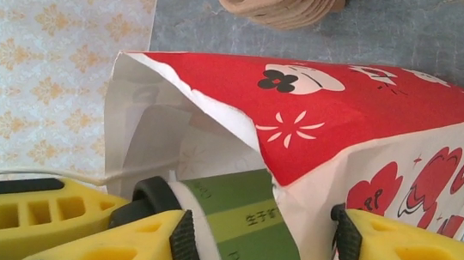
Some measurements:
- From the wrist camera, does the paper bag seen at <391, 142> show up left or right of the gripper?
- My answer: right.
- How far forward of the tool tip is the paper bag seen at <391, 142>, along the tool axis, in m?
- The paper bag seen at <391, 142>: 0.021m.
